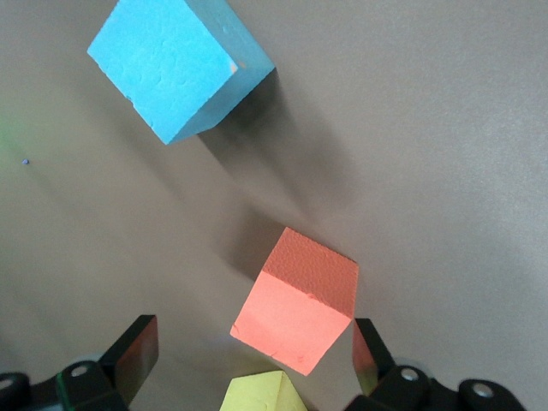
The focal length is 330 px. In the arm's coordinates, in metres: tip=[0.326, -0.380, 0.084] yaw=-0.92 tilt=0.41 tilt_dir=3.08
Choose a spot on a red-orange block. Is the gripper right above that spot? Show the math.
Red-orange block: at (297, 310)
Spot straight below the gripper: (275, 290)
Offset right in the picture ≈ 0.012 m
Offset up in the picture ≈ -0.012 m
Picture right, in the arm's axes = (cos(yaw), sin(yaw)) = (cos(-0.92), sin(-0.92)) = (0.606, -0.796)
Picture up, in the arm's axes = (-sin(yaw), cos(yaw)) = (0.796, 0.606)
Move = offset right × picture right + offset up × picture up = 0.012 × (0.606, -0.796) + (-0.012) × (0.796, 0.606) = (-0.002, -0.017) m
Goal = tip + move = (0.326, -0.380) + (-0.002, -0.017) = (0.324, -0.397) m
Distance to move = √((-0.002)² + (-0.017)²) = 0.017 m
Lined up (within 0.02 m)? 0.017 < 0.02, so yes
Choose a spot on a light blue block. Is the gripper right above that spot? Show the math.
Light blue block: at (183, 59)
Spot straight below the gripper: (275, 290)
Offset right in the picture ≈ -0.042 m
Offset up in the picture ≈ 0.126 m
Picture right, in the arm's axes = (cos(yaw), sin(yaw)) = (cos(-0.92), sin(-0.92)) = (0.606, -0.796)
Picture up, in the arm's axes = (-sin(yaw), cos(yaw)) = (0.796, 0.606)
Move = offset right × picture right + offset up × picture up = -0.042 × (0.606, -0.796) + 0.126 × (0.796, 0.606) = (0.075, 0.110) m
Goal = tip + move = (0.326, -0.380) + (0.075, 0.110) = (0.401, -0.270) m
Distance to move = √(0.075² + 0.110²) = 0.133 m
Lined up (within 0.02 m)? 0.133 ≥ 0.02, so no
